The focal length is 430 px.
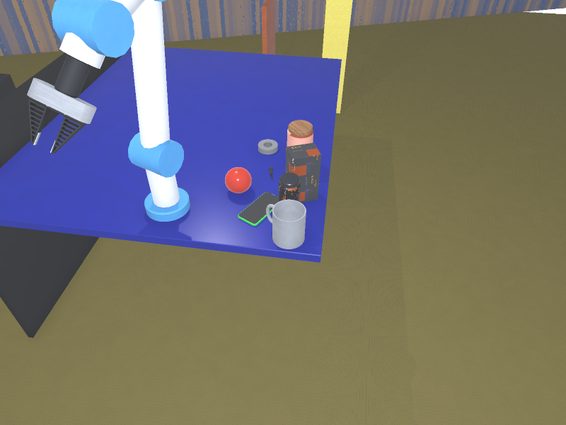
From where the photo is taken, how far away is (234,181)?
50.81 inches

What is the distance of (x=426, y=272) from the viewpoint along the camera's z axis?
6.425 ft

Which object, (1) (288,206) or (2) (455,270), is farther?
(2) (455,270)

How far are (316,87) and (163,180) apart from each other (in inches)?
38.98

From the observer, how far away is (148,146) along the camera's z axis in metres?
1.105

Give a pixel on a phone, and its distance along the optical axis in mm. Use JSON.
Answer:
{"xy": [258, 209], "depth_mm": 1275}

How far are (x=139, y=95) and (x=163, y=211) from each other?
33.6cm

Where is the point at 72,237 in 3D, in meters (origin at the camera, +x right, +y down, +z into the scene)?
(-0.928, 0.111, 1.880)

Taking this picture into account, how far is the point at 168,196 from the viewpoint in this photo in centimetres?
121.5

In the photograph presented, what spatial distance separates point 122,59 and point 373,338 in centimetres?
176.0

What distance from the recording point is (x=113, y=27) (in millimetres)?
791

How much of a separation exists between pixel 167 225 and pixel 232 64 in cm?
114.4

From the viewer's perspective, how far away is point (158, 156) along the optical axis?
1.095m

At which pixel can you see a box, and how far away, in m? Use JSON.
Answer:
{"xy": [305, 168], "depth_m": 1.229}

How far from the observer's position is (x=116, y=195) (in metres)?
1.329

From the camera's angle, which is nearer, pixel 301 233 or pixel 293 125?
pixel 301 233

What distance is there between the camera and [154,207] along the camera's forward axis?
4.048 ft

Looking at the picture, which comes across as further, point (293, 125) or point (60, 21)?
point (293, 125)

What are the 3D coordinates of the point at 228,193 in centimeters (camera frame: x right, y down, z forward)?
(-17.0, -5.9, 134.1)

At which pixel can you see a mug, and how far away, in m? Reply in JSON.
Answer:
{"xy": [287, 230], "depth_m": 1.118}
